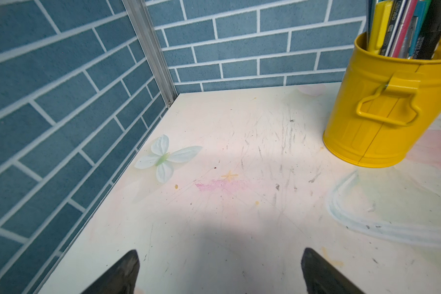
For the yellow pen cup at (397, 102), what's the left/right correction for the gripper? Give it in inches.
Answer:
right 6.1 inches
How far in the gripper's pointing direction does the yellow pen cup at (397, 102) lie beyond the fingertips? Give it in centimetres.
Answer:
8.7 centimetres
